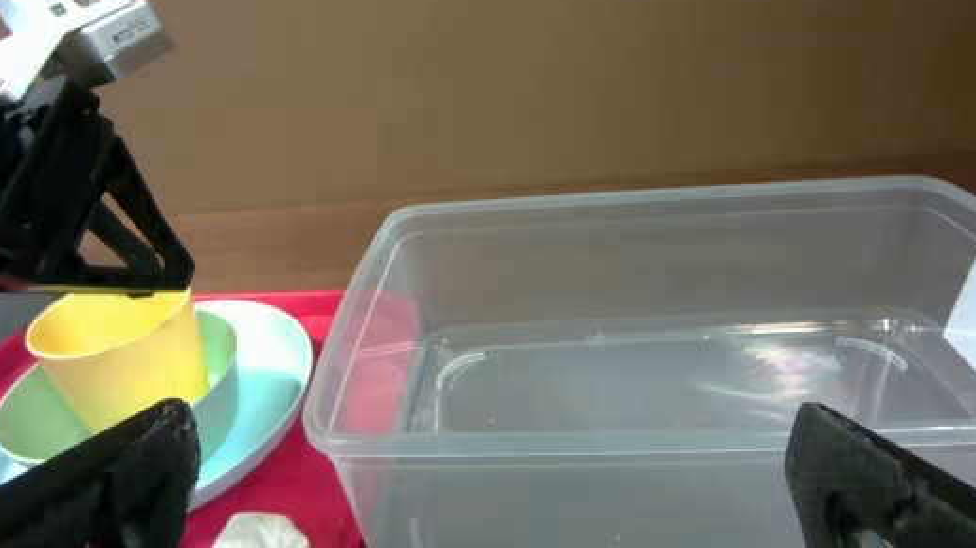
To line the gripper up with the bowl at pixel (40, 427), it needs to move 232 mm left.
The distance from the camera to the bowl at pixel (40, 427) comes out to 311 mm.
The gap between the jaw tips and the plate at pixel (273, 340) is about 335 mm.
